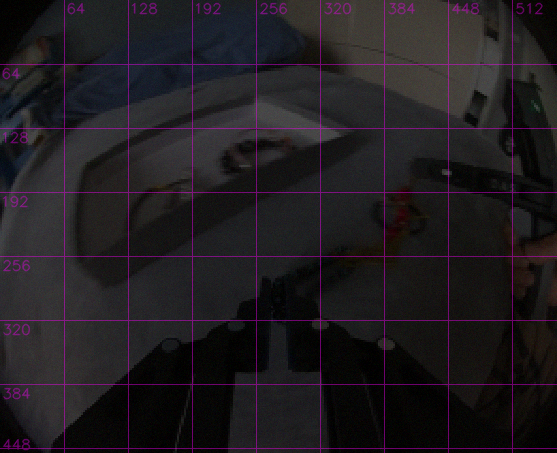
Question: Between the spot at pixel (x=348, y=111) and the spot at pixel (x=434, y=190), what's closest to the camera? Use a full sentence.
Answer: Checking the spot at pixel (x=348, y=111) against the spot at pixel (x=434, y=190), the one with less depth is the spot at pixel (x=434, y=190).

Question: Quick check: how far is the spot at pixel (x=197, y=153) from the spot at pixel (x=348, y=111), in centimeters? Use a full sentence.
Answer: The spot at pixel (x=197, y=153) and the spot at pixel (x=348, y=111) sit about 31.3cm from each other.

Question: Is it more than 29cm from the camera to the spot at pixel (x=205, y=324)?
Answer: no

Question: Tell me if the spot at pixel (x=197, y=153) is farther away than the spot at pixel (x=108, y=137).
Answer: no

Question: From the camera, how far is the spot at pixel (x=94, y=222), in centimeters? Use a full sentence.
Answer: The range from the camera to the spot at pixel (x=94, y=222) is 16.4cm.

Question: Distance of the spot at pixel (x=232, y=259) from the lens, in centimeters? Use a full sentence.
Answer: The spot at pixel (x=232, y=259) appears at a camera distance of 14.8cm.

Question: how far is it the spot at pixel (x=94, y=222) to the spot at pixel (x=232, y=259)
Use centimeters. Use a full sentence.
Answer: A string stretched from the spot at pixel (x=94, y=222) to the spot at pixel (x=232, y=259) would measure 16.6cm.

